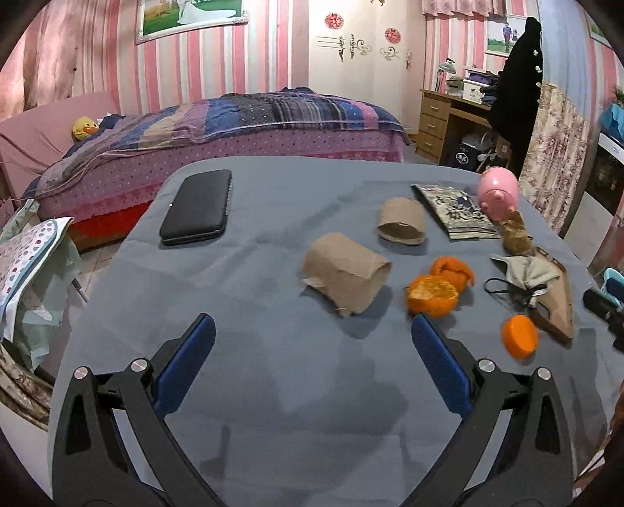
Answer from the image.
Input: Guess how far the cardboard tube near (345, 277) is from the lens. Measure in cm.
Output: 16.9 cm or so.
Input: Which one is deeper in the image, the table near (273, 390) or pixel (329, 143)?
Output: Pixel (329, 143), it's more distant.
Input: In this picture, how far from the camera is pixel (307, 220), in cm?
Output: The depth is 26.3 cm.
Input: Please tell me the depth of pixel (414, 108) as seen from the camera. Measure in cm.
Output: The camera is 251.2 cm from pixel (414, 108).
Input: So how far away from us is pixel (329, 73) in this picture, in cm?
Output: I'd estimate 200.6 cm.
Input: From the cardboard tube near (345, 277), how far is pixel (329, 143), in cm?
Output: I get 103.9 cm.
